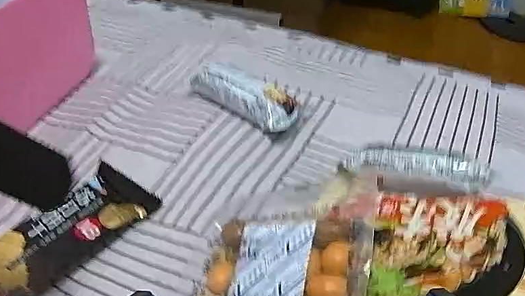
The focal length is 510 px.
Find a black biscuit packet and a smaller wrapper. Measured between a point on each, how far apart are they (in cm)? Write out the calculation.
Black biscuit packet: at (49, 246), depth ~ 28.1 cm
Smaller wrapper: at (253, 98), depth ~ 37.7 cm
Difference across the image ~ 15.5 cm
Depth difference = 37.7 - 28.1 = 9.6 cm
Total distance = sqrt(difference across the image**2 + depth difference**2) = sqrt(15.5**2 + 9.6**2) = 18.2 cm
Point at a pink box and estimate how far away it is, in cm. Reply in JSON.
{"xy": [0, 34], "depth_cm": 32.0}
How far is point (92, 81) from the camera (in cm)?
43.6
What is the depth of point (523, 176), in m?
0.354
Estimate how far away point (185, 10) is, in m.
0.563
